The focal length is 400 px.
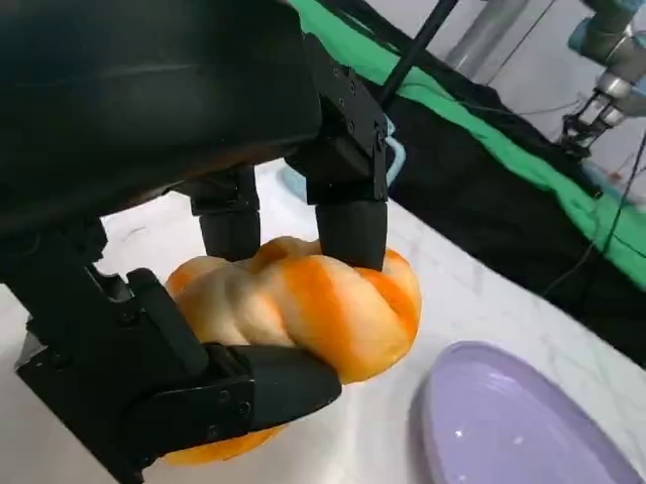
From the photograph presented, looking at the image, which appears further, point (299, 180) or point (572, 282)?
point (572, 282)

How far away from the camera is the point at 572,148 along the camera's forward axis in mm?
1109

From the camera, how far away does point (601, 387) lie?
0.426 meters

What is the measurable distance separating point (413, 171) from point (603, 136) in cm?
155.1

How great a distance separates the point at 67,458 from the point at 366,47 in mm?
791

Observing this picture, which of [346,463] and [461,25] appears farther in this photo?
[461,25]

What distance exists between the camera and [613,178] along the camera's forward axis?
138.6 cm

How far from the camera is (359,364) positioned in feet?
0.360

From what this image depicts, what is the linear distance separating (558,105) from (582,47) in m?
0.947

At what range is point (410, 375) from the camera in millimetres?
270

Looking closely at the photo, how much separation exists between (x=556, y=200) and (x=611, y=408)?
0.366 meters

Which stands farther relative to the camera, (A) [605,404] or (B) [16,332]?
(A) [605,404]

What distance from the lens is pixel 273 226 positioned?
1.044ft

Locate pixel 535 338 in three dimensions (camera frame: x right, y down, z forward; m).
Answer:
(0.226, 0.104, 0.431)

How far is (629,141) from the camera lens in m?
1.697

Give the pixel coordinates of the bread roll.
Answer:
(304, 308)

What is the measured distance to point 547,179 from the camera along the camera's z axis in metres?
0.698

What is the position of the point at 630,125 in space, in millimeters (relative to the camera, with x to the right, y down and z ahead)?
(1291, -507, 1678)
